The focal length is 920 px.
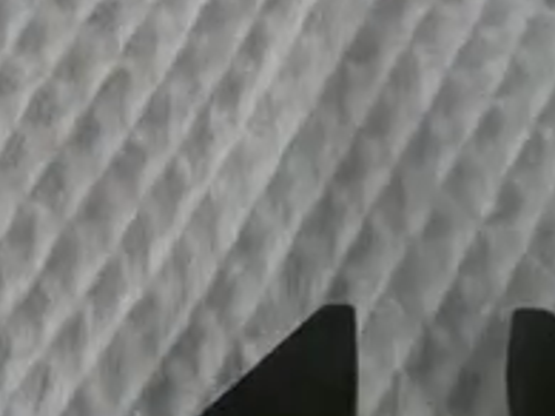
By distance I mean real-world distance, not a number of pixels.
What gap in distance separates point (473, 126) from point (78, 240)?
54mm

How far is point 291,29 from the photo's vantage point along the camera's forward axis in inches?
4.93

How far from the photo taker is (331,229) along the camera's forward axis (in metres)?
0.121

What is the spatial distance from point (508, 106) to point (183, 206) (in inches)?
1.78

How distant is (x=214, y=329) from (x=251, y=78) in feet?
0.110

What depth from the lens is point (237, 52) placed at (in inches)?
4.94

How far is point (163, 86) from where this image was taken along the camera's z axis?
12.5 centimetres

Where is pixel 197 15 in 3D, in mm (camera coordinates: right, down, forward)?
(-11, -26, 126)

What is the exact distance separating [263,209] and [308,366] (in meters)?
0.037

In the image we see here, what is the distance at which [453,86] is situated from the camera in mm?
123

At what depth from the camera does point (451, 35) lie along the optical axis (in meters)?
0.125

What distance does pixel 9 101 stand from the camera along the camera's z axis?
0.414 ft

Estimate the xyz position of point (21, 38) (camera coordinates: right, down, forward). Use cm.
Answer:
(-3.4, -2.3, 12.7)

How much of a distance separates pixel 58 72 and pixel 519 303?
68mm

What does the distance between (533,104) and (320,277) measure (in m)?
0.037

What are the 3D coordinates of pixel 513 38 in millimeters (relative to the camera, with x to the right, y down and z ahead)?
(32, -23, 124)

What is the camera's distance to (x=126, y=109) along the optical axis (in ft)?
0.410

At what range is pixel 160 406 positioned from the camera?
0.389ft
